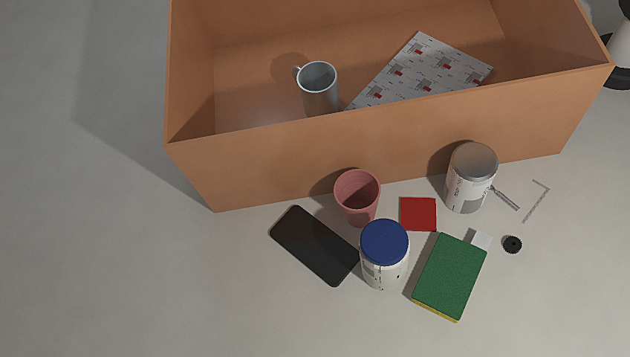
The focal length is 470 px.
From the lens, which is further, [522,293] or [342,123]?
[522,293]

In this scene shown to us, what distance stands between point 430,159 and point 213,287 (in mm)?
408

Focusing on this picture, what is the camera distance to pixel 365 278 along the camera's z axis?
0.718m

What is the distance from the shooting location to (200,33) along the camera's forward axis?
91.8 cm

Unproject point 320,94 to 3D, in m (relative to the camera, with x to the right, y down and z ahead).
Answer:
(0.010, -0.146, 0.805)

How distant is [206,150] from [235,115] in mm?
279

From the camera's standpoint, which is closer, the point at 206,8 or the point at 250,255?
the point at 250,255

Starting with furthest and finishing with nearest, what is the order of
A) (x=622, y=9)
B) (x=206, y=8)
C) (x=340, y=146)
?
1. (x=206, y=8)
2. (x=622, y=9)
3. (x=340, y=146)

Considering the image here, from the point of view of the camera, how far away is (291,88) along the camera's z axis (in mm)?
927

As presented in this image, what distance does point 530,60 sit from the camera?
2.707 ft

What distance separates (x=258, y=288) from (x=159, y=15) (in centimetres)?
70.2

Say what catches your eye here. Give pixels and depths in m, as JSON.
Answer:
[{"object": "gear", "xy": [512, 245], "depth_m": 0.712}, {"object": "phone", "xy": [315, 245], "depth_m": 0.759}, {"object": "jar", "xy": [384, 253], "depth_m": 0.609}, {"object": "sponge", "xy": [449, 277], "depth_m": 0.687}]

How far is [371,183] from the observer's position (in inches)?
28.70

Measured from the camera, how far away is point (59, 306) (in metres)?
0.778

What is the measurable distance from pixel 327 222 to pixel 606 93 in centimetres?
55.0

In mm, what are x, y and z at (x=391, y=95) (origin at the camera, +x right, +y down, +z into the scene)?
(143, -155, 873)

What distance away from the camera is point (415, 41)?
92.7 centimetres

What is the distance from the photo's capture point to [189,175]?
70.1 centimetres
